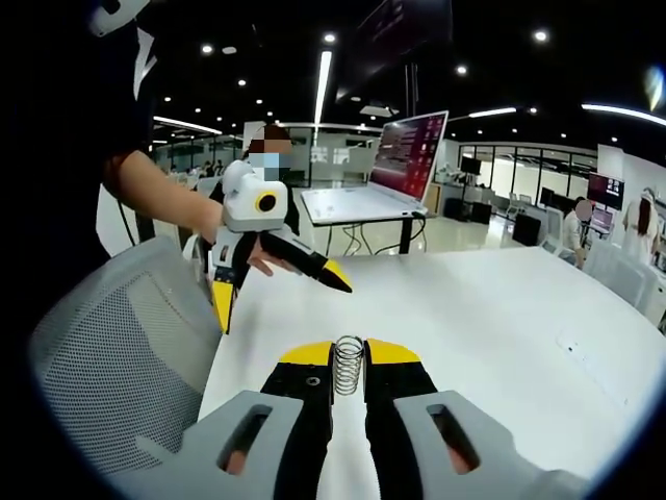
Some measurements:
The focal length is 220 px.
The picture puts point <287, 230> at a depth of 29.5 cm.
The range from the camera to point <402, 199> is 53.3 cm.
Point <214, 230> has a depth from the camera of 26.7 cm.
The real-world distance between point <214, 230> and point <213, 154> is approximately 628.4 cm.
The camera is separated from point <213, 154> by 495.9 cm.
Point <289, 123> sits 519.4 cm from the camera.
